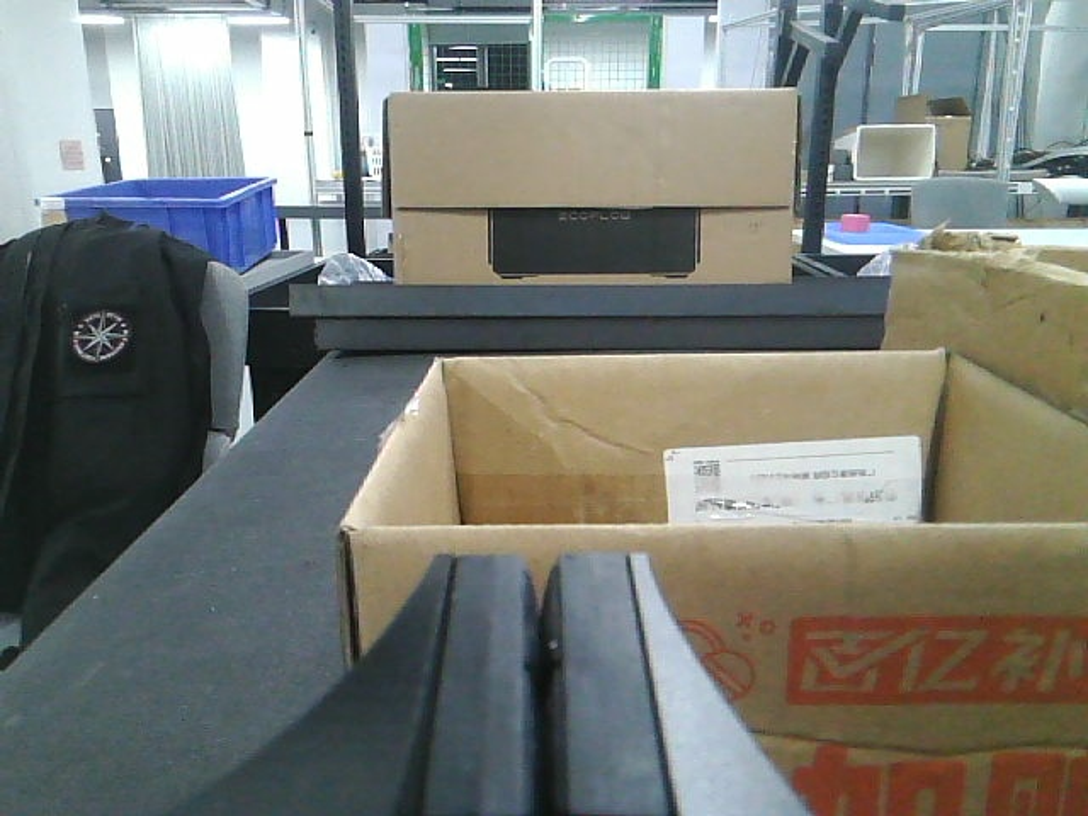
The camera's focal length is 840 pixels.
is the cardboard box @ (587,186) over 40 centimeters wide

no

